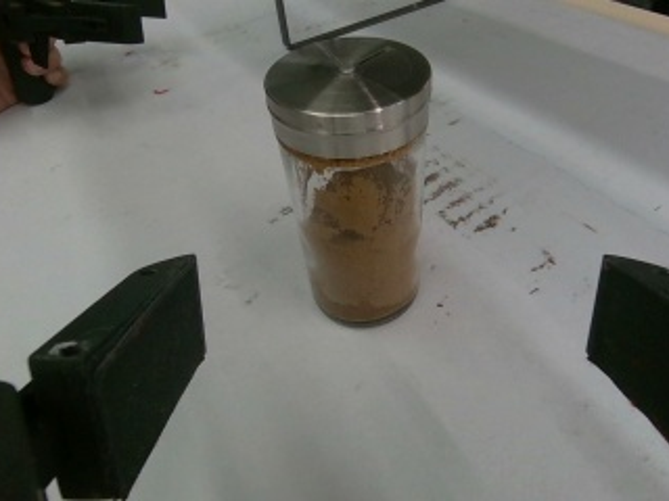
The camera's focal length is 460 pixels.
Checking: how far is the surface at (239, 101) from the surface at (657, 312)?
31.2 centimeters

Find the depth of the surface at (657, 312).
7.8 centimeters

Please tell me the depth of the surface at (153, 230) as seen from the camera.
24.5 centimeters

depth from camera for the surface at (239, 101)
33.6 centimeters

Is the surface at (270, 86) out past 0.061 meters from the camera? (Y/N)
Y

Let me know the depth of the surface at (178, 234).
24.0 centimeters

